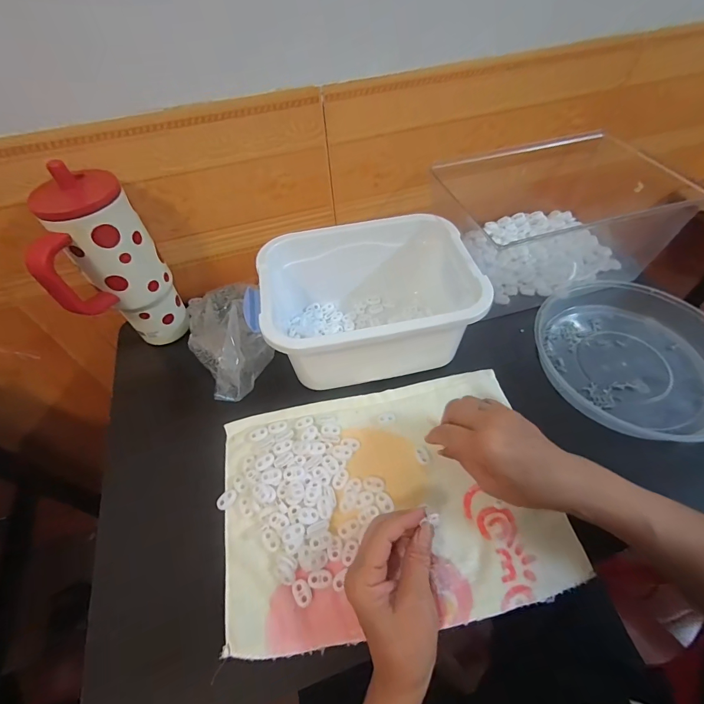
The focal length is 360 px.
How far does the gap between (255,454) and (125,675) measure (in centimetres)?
23.9

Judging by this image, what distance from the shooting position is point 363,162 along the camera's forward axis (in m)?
0.509

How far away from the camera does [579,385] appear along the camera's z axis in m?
0.449

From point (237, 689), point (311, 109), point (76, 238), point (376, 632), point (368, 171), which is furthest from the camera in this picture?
point (237, 689)

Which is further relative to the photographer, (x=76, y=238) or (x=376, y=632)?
(x=76, y=238)

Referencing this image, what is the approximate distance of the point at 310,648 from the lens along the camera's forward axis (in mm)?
310

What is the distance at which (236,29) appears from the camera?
455 mm

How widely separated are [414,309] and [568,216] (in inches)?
13.94

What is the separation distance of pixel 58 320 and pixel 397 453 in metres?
0.543

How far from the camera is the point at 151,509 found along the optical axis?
1.518ft

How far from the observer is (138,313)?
0.482m

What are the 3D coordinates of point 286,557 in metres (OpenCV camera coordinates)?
(-0.061, 0.193, 0.344)

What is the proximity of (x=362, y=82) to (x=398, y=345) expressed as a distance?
0.315 meters

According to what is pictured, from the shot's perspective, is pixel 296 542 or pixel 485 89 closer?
pixel 296 542

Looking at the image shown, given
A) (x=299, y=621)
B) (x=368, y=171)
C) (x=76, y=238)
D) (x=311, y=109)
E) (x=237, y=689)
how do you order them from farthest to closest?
(x=237, y=689)
(x=368, y=171)
(x=311, y=109)
(x=76, y=238)
(x=299, y=621)

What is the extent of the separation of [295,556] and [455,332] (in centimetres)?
30.0

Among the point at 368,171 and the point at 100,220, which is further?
the point at 368,171

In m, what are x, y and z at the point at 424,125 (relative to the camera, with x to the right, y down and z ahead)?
(0.095, -0.299, 0.479)

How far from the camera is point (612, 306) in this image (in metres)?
0.524

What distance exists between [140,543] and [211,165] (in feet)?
1.522

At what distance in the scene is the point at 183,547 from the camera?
488 millimetres

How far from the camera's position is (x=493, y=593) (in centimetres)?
32.4

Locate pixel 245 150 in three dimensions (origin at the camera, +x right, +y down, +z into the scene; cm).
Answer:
(-13.2, -25.1, 45.7)
